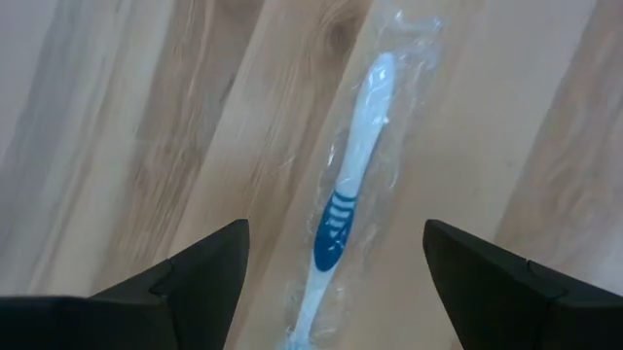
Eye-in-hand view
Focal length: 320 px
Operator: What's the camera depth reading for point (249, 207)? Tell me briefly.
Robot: Relative to the camera, point (249, 207) sits at a depth of 14.0 cm.
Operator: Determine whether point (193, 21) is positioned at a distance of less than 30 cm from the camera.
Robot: yes
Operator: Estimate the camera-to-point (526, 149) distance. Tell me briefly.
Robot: Relative to the camera, point (526, 149) sits at a depth of 13.4 cm.
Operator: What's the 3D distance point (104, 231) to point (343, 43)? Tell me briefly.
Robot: The estimated distance from point (343, 43) to point (104, 231) is 13.7 cm.
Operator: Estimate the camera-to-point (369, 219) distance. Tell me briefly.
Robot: The z-distance from the camera to point (369, 219) is 13.8 cm.
